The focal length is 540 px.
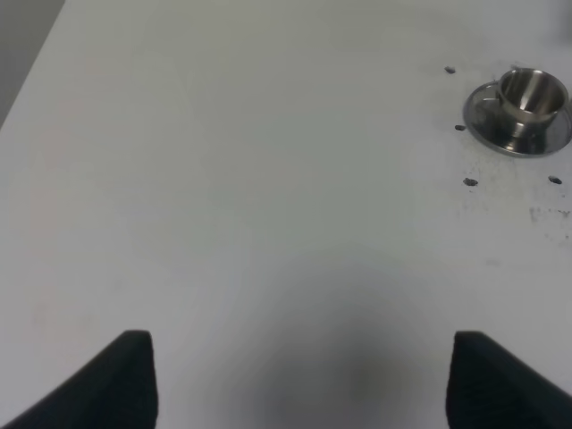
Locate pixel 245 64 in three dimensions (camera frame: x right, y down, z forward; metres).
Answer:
(-0.045, -0.152, 0.540)

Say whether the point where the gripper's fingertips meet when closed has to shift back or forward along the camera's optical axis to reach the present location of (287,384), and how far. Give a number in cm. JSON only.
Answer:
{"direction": "forward", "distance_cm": 24.0}

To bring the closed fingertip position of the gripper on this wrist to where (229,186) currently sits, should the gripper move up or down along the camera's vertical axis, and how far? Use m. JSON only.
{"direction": "up", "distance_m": 0.057}

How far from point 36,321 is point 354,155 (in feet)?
0.927

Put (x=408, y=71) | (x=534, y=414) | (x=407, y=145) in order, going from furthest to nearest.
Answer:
(x=408, y=71)
(x=407, y=145)
(x=534, y=414)

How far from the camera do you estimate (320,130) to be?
492 millimetres

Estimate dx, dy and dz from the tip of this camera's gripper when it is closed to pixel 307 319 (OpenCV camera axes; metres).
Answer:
(0.009, 0.043, 0.266)

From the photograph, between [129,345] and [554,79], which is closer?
[129,345]

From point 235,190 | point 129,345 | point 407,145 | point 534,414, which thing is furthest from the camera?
point 407,145

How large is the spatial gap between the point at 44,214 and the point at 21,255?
3.9 cm

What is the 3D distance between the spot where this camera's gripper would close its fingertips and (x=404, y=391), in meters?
0.264

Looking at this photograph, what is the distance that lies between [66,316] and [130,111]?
203 mm

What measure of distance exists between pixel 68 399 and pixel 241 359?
291mm

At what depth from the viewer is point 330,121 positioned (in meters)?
0.499

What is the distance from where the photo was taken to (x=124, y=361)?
0.103 meters

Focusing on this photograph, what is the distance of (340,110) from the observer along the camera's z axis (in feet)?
1.662

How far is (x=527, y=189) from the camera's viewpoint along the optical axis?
0.459 meters

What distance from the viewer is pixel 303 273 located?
41.1 centimetres

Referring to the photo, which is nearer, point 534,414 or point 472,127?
point 534,414

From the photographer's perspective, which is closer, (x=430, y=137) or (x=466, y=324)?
(x=466, y=324)

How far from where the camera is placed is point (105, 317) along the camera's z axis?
1.275ft

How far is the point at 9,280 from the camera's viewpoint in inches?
15.93

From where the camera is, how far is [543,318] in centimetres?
39.3

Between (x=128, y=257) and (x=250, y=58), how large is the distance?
0.245m

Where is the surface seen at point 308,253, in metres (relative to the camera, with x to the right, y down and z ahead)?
(0.014, 0.028, 0.420)

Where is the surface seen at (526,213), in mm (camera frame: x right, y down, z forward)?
(192, -4, 445)

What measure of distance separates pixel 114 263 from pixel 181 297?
0.198ft
